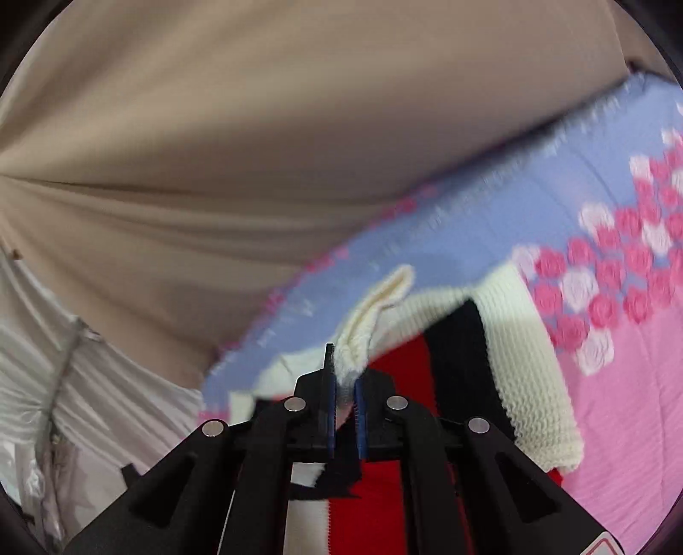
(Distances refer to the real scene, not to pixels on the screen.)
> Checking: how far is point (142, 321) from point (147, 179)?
Between point (142, 321) and point (147, 179), the distance is 44.5 cm.
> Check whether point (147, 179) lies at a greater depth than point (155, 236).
no
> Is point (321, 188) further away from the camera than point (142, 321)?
no
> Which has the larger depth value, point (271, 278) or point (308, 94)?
Seen from the camera, of point (271, 278) and point (308, 94) the further one is point (271, 278).
